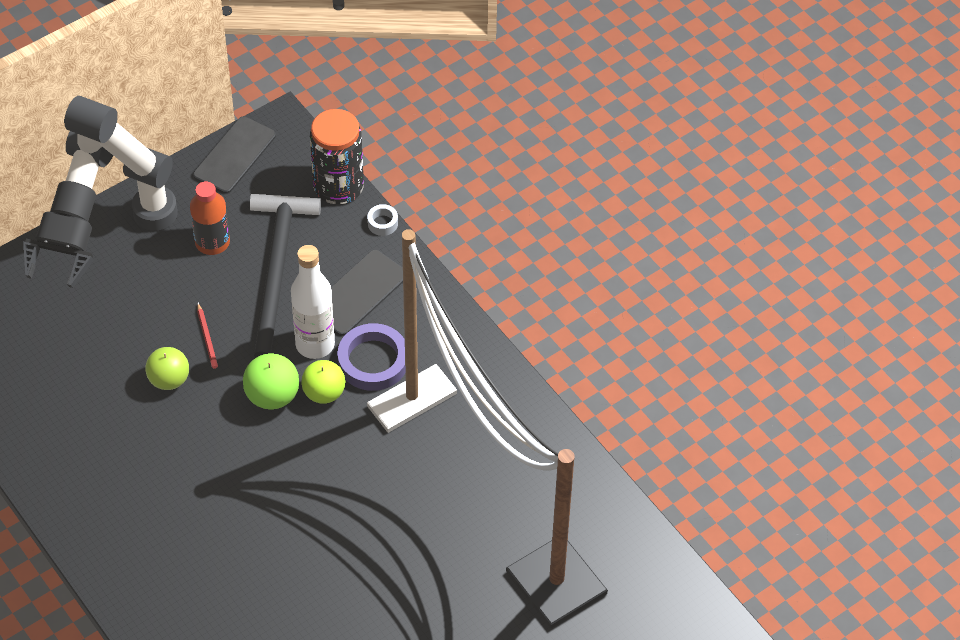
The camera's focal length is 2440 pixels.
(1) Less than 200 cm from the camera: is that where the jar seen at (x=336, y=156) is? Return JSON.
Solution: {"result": false}
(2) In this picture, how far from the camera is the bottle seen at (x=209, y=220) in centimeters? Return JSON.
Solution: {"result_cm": 375}
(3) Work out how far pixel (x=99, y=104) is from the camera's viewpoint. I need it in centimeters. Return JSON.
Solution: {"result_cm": 349}
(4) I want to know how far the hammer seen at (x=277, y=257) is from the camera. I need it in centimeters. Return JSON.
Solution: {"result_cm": 379}
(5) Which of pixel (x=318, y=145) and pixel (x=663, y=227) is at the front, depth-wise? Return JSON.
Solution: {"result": "pixel (x=318, y=145)"}
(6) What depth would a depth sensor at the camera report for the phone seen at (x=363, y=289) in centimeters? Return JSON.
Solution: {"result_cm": 377}
